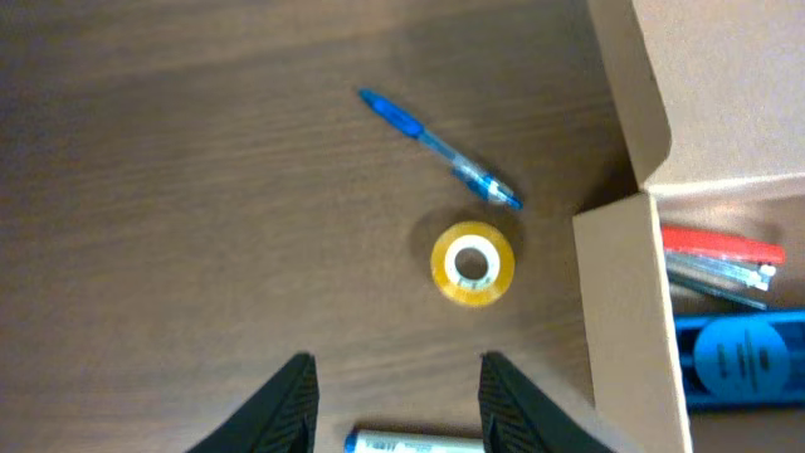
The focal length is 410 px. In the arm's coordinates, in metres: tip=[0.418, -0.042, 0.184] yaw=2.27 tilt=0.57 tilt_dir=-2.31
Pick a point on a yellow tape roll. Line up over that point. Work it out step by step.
Yellow tape roll: pixel (476, 237)
Where the gripper would land: (425, 305)
Offset right in the image ≈ 0.033 m
Offset up in the image ≈ 0.047 m
Image right, in the arm's axes = (cos(yaw), sin(yaw)) = (cos(2.27), sin(2.27)) = (-0.644, 0.765)
Image up, in the arm's axes = (-sin(yaw), cos(yaw)) = (-0.765, -0.644)
Move = offset right · image right + offset up · image up = 0.033 · (-0.644, 0.765) + 0.047 · (-0.765, -0.644) = (-0.057, -0.005) m
Target = tip + move = (0.418, -0.042) + (-0.057, -0.005) = (0.361, -0.047) m
Length of the move = √((-0.057)² + (-0.005)²) = 0.057 m
Lined up before moving (within 0.02 m)? 0.057 ≥ 0.02, so no
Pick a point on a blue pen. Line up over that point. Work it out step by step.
Blue pen: pixel (491, 189)
Where the gripper would land: (425, 305)
Offset right in the image ≈ 0.045 m
Offset up in the image ≈ 0.081 m
Image right, in the arm's axes = (cos(yaw), sin(yaw)) = (cos(2.27), sin(2.27)) = (-0.644, 0.765)
Image up, in the arm's axes = (-sin(yaw), cos(yaw)) = (-0.765, -0.644)
Move = offset right · image right + offset up · image up = 0.045 · (-0.644, 0.765) + 0.081 · (-0.765, -0.644) = (-0.091, -0.018) m
Target = tip + move = (0.418, -0.042) + (-0.091, -0.018) = (0.327, -0.060) m
Length of the move = √((-0.091)² + (-0.018)²) = 0.093 m
Lined up before moving (within 0.02 m)? 0.093 ≥ 0.02, so no
